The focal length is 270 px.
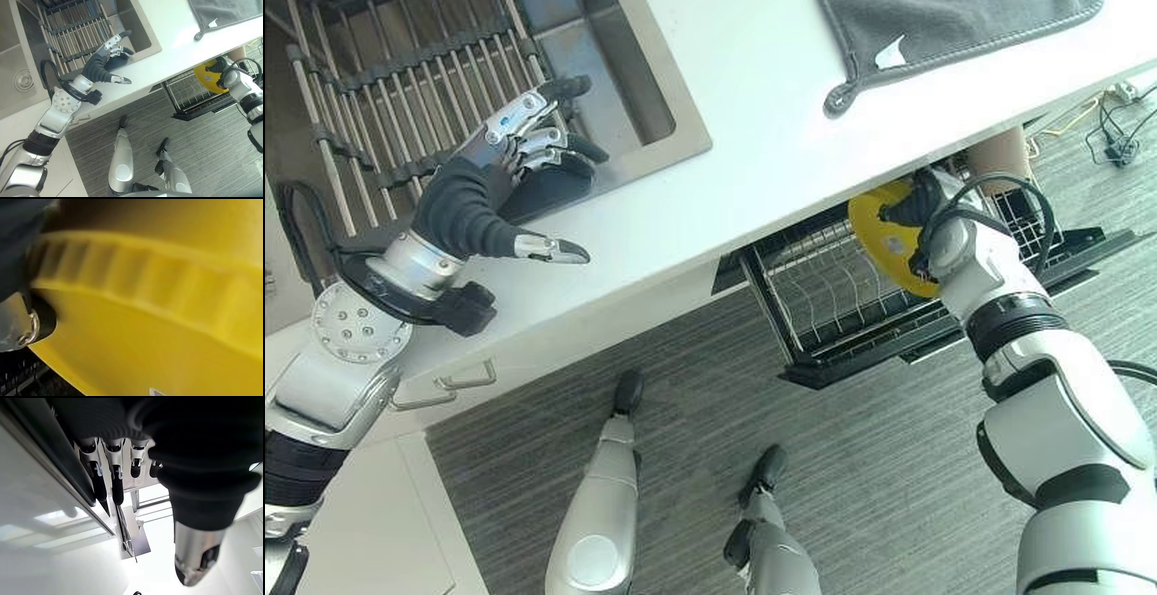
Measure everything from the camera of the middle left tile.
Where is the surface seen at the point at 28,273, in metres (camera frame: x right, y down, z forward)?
(-0.030, -0.007, 0.081)

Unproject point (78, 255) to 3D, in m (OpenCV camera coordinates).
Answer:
(-0.014, -0.011, 0.072)

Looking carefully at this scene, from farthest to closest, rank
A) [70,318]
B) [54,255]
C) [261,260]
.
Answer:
[70,318] > [54,255] > [261,260]

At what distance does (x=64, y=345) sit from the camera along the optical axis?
151 millimetres

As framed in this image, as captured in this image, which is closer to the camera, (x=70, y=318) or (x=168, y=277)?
(x=168, y=277)

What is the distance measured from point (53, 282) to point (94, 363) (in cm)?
9.1

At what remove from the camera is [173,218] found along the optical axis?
62 millimetres

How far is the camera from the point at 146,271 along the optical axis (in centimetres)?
6.3

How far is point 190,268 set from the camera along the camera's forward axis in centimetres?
5.8

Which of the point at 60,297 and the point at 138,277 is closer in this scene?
the point at 138,277

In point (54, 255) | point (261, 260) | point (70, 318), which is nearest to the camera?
point (261, 260)

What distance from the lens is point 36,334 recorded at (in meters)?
0.103

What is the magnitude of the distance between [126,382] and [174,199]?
0.120 m

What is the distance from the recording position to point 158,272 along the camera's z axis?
61 mm

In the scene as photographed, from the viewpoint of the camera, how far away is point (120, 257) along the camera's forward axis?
0.065 metres

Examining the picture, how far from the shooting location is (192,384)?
0.120 m

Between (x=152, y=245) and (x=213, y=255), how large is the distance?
0.014 m

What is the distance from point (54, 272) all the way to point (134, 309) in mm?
27

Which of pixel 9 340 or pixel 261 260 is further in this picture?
pixel 9 340

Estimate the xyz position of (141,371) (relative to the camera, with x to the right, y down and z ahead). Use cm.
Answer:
(0.5, 3.6, 13.6)

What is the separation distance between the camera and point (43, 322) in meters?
0.105
